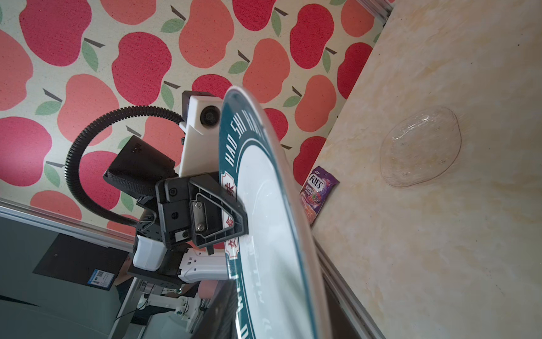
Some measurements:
Length of the straight line joining the point at (433,151) and the point at (100,136), in inches? Digits only.
32.3

How far is the point at (100,136) beyond the point at (393,111) as seen from the camera, in inches? Digits only.
4.7

what depth is the point at (518,21) at
Give it in inches. Digits only.
12.8

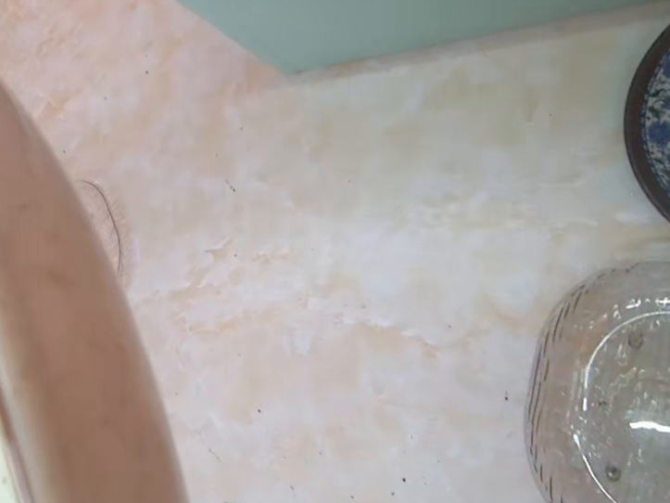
Length of the straight line joining the point at (185,79) and the point at (646,120), in inches? Digits only.
13.6

How far is the point at (185,79) beyond the point at (535,441) as seen from the camera, in inches? Digits only.
6.5

what depth is the point at (667,25) at
Give it in inches. Digits only.
15.9

